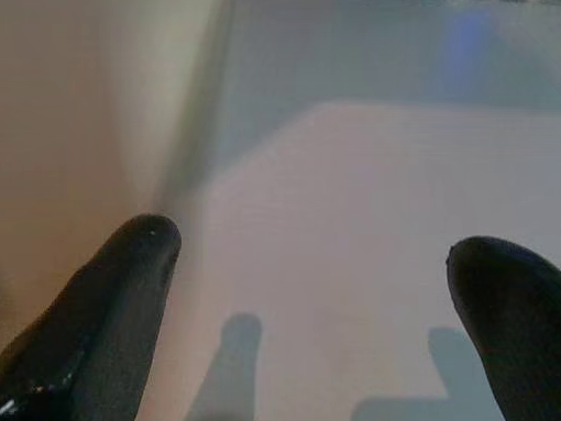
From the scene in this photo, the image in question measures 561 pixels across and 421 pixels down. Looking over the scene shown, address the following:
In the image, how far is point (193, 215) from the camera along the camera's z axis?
0.724 feet

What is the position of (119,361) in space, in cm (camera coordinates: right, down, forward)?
(-2.5, 2.3, 6.9)

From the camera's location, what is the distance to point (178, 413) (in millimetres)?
144

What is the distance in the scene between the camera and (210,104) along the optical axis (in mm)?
328

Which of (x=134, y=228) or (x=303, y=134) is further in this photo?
(x=303, y=134)

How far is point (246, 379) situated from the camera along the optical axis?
15.4 centimetres

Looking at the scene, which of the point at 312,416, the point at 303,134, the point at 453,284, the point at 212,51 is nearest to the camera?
the point at 453,284

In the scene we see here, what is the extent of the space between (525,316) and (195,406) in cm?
10.9

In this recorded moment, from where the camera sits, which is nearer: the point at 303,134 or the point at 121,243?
the point at 121,243

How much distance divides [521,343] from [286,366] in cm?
9.5

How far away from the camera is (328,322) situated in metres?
0.173

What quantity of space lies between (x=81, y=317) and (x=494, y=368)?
74 mm

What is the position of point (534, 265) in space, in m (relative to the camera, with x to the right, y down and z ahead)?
(0.046, 0.010, 0.081)

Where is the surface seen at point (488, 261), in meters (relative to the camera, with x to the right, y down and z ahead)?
(0.042, 0.010, 0.089)

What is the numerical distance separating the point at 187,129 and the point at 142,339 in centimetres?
23.4

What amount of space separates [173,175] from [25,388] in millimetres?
201

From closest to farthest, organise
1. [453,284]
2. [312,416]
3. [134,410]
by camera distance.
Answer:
[134,410] < [453,284] < [312,416]

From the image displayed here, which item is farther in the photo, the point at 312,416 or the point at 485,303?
the point at 312,416

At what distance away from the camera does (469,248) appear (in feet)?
0.317

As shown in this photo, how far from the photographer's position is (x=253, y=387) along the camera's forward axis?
15.2cm

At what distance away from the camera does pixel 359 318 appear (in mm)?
176

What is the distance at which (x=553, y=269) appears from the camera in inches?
3.13
